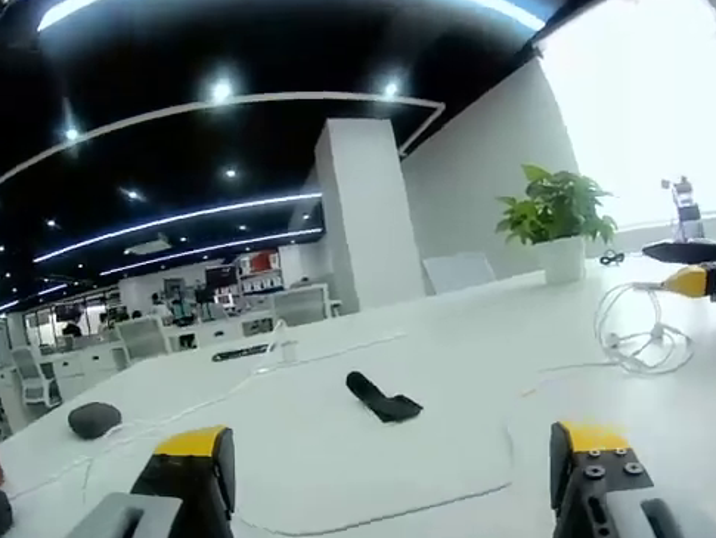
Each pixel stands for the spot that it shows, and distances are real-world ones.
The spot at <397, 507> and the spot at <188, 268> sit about 5.65 m from each other.
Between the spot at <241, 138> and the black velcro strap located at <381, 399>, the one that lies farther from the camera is the spot at <241, 138>.
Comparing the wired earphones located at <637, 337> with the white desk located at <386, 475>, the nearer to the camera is the white desk.
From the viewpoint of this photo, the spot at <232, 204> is 4.45 m away.
